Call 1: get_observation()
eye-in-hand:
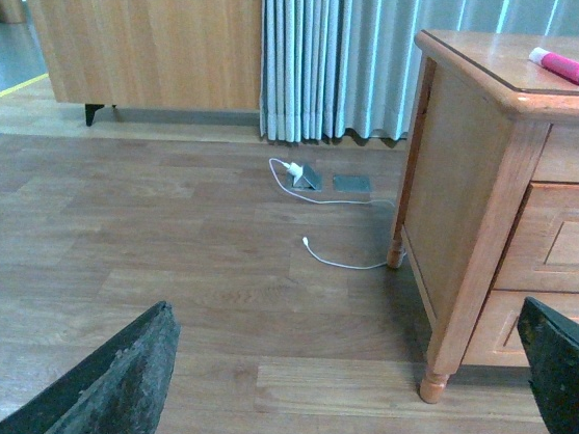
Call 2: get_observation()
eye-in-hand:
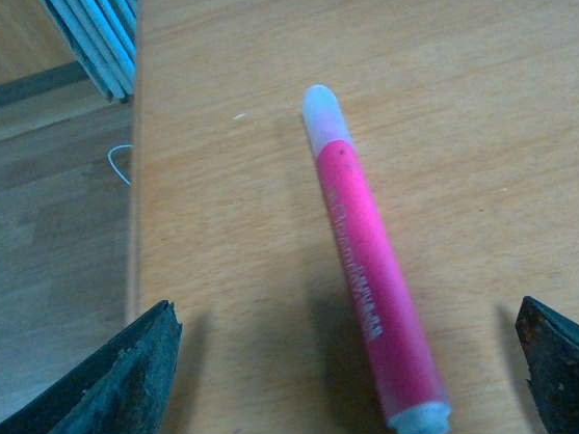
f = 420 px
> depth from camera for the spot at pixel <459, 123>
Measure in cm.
about 16.4 centimetres
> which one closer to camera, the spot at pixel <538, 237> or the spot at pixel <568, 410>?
the spot at pixel <568, 410>
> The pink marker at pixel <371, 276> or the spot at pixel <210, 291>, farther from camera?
the spot at pixel <210, 291>
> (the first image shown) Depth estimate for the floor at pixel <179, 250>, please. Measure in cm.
about 105.8 centimetres
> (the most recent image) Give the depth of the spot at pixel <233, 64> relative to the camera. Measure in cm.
about 23.1 centimetres
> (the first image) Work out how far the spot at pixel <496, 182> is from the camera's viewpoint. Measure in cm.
about 44.1 centimetres
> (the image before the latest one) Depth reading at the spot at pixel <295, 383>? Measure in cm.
about 71.2 centimetres
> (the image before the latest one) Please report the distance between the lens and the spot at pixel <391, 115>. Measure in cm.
about 172.5 centimetres
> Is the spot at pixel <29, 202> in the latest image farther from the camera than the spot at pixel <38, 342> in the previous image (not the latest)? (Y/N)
Y
